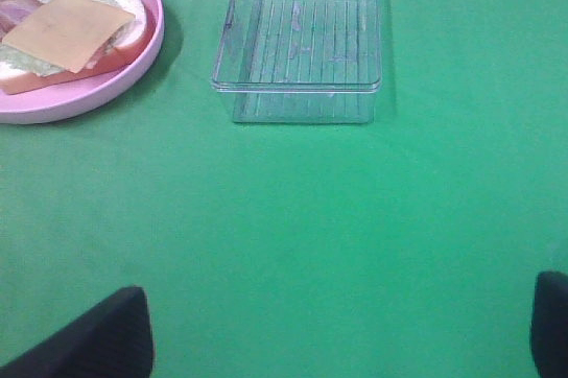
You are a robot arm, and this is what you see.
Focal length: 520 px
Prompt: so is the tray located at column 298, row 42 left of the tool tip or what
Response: Yep

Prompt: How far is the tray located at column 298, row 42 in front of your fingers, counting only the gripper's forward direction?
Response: Around 415 millimeters

